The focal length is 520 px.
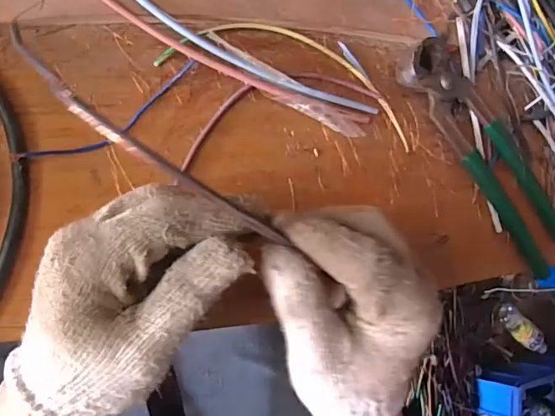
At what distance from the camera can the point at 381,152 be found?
13.57 inches

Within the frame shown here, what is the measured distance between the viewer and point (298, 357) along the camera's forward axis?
0.775 ft

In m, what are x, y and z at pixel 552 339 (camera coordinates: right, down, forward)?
(0.793, 0.342, 1.273)

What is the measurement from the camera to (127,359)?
20.0 centimetres

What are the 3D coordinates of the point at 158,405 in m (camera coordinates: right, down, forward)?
(-0.101, 0.173, 0.417)

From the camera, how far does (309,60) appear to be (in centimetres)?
33.4

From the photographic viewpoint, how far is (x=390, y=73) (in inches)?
13.85

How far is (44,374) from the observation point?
0.661 ft

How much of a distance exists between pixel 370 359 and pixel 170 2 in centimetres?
23.5

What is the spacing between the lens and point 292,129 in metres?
0.326

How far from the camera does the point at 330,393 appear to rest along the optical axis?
0.791 ft

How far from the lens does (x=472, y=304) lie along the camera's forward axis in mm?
1144

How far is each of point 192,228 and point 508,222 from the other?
0.268m

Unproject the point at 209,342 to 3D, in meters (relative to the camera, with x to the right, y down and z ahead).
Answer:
(-0.062, 0.124, 0.460)

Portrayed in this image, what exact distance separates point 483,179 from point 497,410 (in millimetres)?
879
